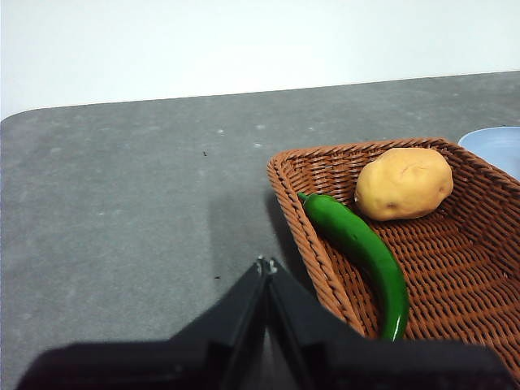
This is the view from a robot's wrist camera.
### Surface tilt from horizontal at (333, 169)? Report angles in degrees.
72°

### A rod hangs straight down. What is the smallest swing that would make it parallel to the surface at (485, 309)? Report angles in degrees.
89°

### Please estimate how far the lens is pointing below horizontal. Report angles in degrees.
32°

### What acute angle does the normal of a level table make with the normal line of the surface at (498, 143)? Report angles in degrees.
30°

